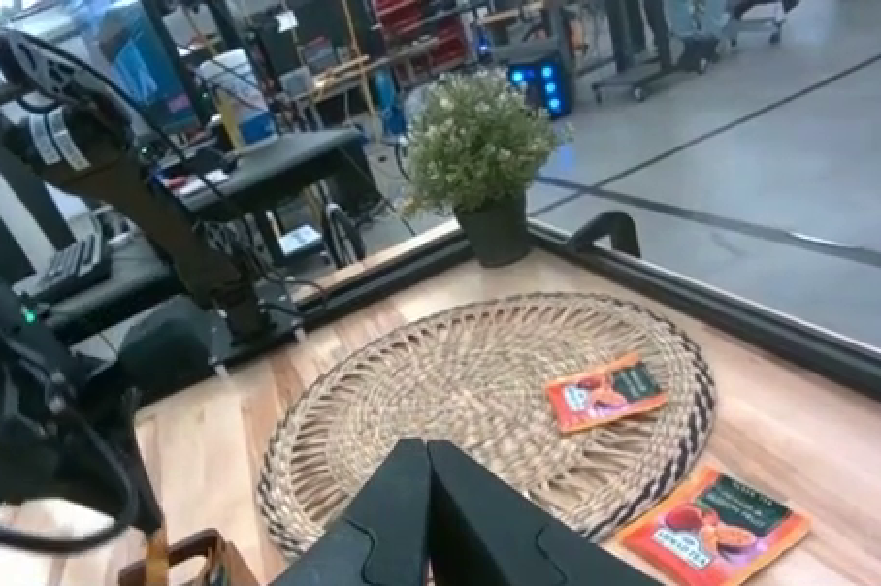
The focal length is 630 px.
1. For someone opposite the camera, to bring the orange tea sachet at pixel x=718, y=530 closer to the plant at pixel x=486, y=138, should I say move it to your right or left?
Right
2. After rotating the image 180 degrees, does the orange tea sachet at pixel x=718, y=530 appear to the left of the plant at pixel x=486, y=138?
Yes
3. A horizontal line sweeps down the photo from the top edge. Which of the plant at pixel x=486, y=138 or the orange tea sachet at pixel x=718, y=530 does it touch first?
The plant
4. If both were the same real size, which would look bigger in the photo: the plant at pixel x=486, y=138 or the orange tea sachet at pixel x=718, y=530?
The orange tea sachet
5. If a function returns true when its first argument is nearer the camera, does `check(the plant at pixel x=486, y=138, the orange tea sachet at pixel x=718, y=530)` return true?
No
